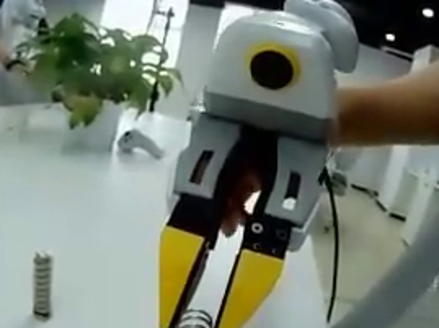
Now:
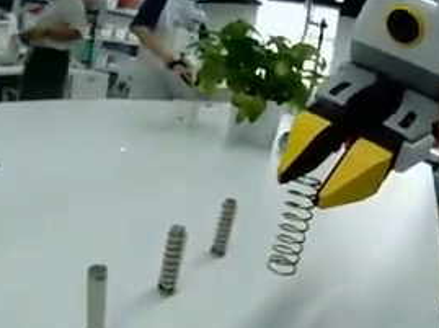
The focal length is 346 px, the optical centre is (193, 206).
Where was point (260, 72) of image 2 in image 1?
[95, 69]
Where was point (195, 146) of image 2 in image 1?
[25, 160]
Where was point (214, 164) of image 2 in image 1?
[44, 181]
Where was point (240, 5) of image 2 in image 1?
out of view
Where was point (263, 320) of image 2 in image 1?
out of view
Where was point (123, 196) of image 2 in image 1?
out of view
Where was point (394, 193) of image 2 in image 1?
hidden
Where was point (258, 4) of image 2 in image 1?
out of view
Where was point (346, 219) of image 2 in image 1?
hidden
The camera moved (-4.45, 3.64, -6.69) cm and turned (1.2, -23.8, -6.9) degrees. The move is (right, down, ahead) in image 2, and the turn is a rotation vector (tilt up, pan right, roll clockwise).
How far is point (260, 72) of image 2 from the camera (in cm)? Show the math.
In image 1: (95, 69)
Lens distortion: too large to triangulate
Depth by eye: about 83.1 cm
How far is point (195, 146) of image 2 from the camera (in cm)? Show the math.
In image 1: (25, 160)
Lens distortion: too large to triangulate
Depth by eye: about 77.0 cm
